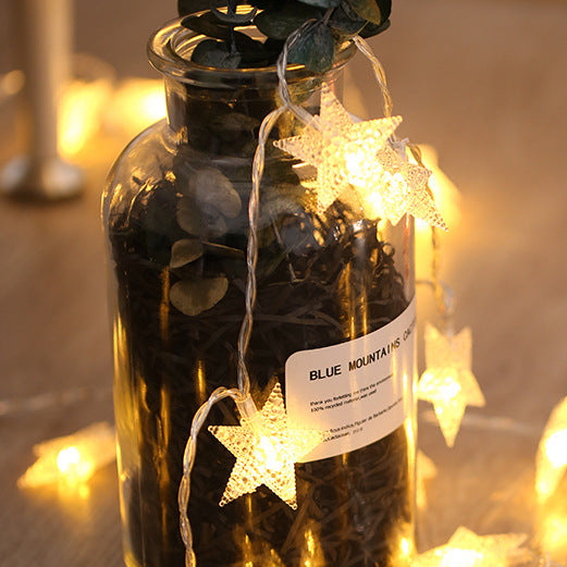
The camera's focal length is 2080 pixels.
Query: Work out how far the white paper label at pixel (354, 386) is from the glass bottle vase at pixel (286, 348). Report lengths in mm. A rough figure will do. Just the number.
Result: 30
Query: Say the depth of the white paper label at pixel (354, 386). Report lengths in mm. A rough figure will do. Just the number.
Result: 681
